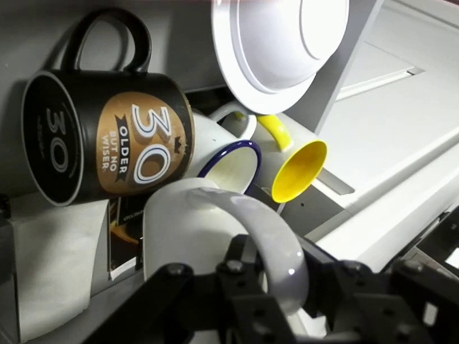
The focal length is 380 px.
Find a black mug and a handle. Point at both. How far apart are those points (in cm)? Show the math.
Black mug: pixel (106, 119), depth ≈ 22.4 cm
Handle: pixel (136, 67), depth ≈ 27.3 cm
Gap across the image ≈ 4.8 cm
Depth gap = 27.3 − 22.4 = 4.9 cm
Distance = √(gap across the image² + depth gap²) = √(4.8² + 4.9²) = 6.9 cm
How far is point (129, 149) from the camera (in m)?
0.237
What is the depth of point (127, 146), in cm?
23.6
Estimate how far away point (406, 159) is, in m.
0.569
